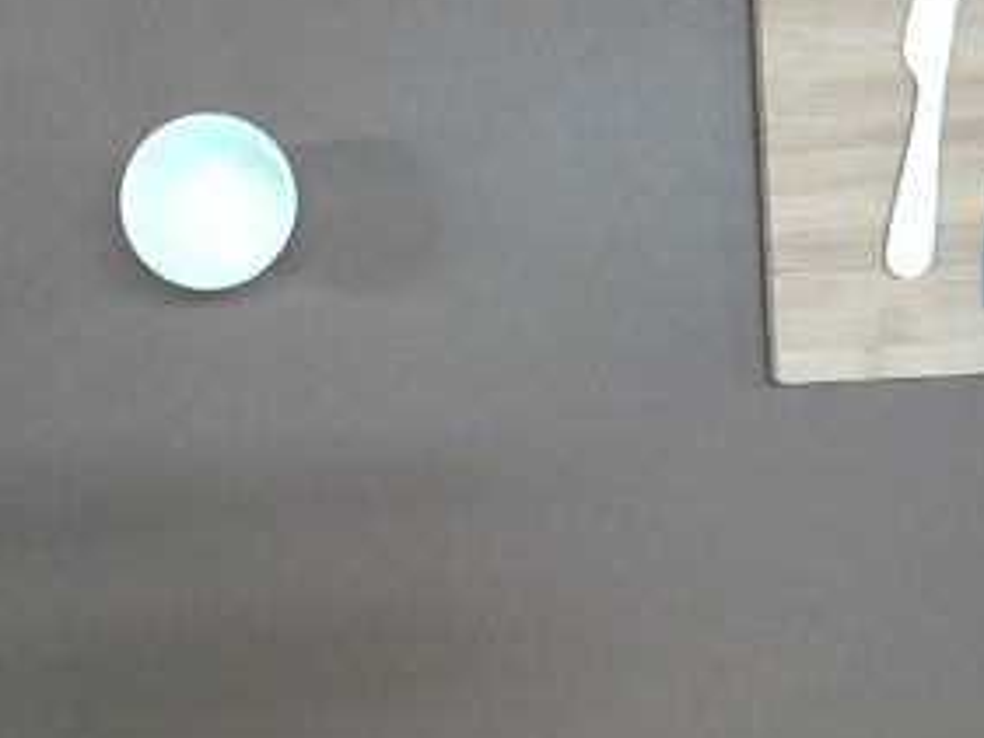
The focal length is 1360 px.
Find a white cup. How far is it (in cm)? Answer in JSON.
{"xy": [208, 190], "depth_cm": 59.9}
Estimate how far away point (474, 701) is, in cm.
69.0
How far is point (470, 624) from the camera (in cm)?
68.7
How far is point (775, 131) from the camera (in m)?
0.66
